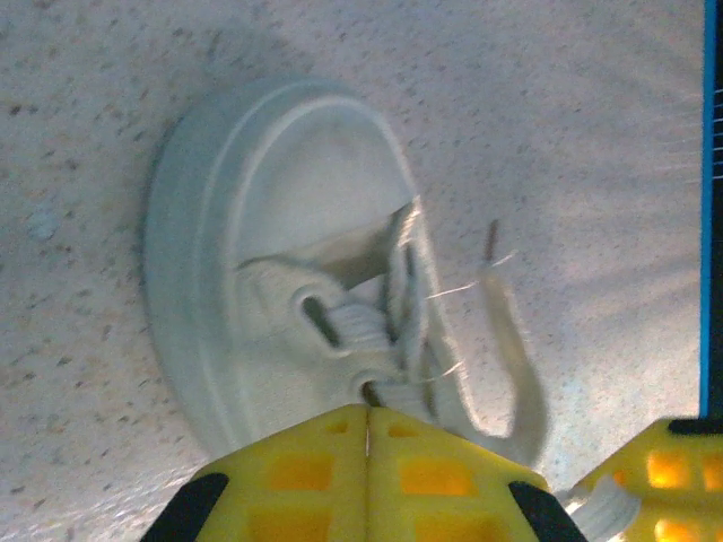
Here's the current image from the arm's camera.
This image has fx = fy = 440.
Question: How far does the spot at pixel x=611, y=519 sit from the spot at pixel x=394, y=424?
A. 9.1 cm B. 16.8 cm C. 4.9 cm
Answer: A. 9.1 cm

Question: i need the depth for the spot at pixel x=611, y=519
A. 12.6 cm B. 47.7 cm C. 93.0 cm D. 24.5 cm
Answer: A. 12.6 cm

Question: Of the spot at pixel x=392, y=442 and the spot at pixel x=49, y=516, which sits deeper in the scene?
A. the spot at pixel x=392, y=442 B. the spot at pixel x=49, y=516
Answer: B. the spot at pixel x=49, y=516

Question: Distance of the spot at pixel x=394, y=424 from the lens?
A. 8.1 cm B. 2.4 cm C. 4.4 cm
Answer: A. 8.1 cm

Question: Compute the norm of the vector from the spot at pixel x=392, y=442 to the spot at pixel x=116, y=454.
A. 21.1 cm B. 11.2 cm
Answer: B. 11.2 cm

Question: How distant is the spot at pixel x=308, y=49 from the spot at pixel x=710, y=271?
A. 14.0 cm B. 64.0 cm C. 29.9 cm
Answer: B. 64.0 cm

